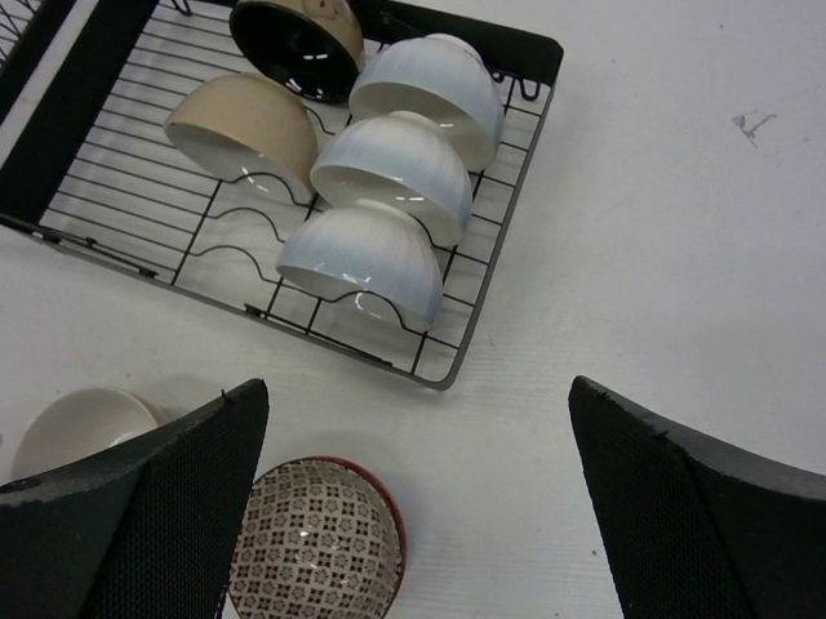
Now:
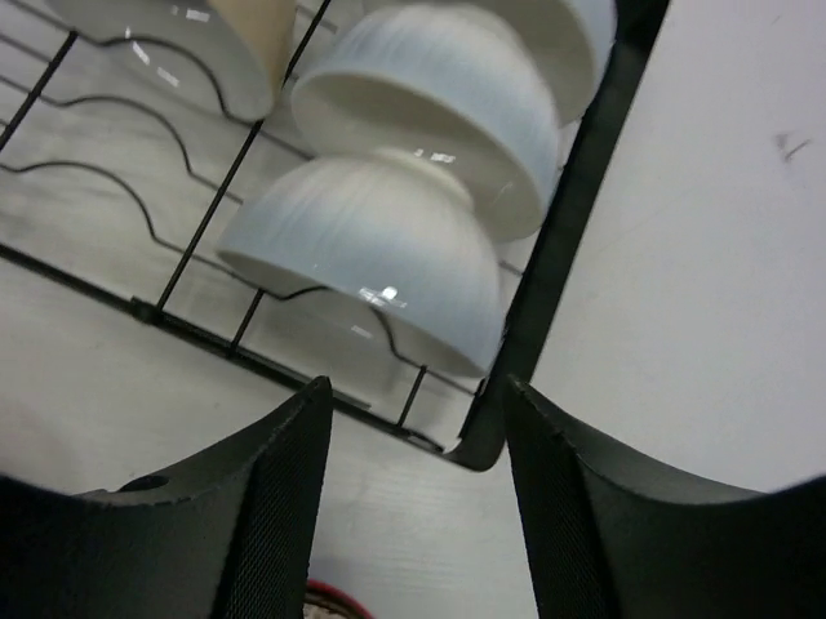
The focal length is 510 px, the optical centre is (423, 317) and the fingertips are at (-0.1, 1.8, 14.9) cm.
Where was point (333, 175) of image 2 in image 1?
[327, 217]
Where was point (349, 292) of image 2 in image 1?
[337, 277]
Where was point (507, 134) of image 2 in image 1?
[405, 177]
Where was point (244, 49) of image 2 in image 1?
[281, 168]
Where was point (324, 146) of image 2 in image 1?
[335, 206]
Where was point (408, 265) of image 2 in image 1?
[364, 257]
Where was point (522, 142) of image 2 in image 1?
[416, 180]
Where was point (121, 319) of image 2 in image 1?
[248, 322]
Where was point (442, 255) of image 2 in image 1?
[382, 250]
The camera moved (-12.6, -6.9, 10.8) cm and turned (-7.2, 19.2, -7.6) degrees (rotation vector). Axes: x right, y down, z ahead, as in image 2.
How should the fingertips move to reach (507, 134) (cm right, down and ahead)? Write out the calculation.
Same point in image 1: (405, 177)
Lens distortion: small
Corrected for the turn = (405, 177) rotated by (7.2, -19.2, 7.6) degrees = (246, 79)
Disparity in x = 246 - 507 = -261 px
Pixels from centre = 246 - 423 = -177 px
Depth = (focal length * move right - pixels from centre * move ahead) / disparity = (510 * (-12.6) - (-177) * 10.8) / (-261) = (-6426 - (-1911.6)) / (-261) = -4514.4 / (-261) = 17.3 cm
Right of the camera = (x - centre x) * depth / focal length = (507 - 423) * 17.3 / 510 = 2.8 cm
Down from the camera = (y - centre y) * depth / focal length = (134 - 317) * 17.3 / 510 = -6.2 cm
From the fingertips = (right, down, depth) - fingertips = (2.8, -6.2, 17.3) - (-0.1, 1.8, 14.9) = (2.9, -8.0, 2.4) cm
Between the fingers? no
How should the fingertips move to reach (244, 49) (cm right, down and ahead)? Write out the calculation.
Same point in image 1: (281, 168)
Lens distortion: small
Corrected for the turn = (281, 168) rotated by (7.2, -19.2, 7.6) degrees = (88, 27)
Disparity in x = 88 - 244 = -156 px
Pixels from centre = 88 - 423 = -335 px
Depth = (focal length * move right - pixels from centre * move ahead) / disparity = (510 * (-12.6) - (-335) * 10.8) / (-156) = (-6426 - (-3618)) / (-156) = -2808 / (-156) = 18.0 cm
Right of the camera ~ -6.4 cm
Down from the camera ~ -9.6 cm
From the fingertips = (right, down, depth) - fingertips = (-6.4, -9.6, 18.0) - (-0.1, 1.8, 14.9) = (-6.3, -11.4, 3.1) cm
Between the fingers? no
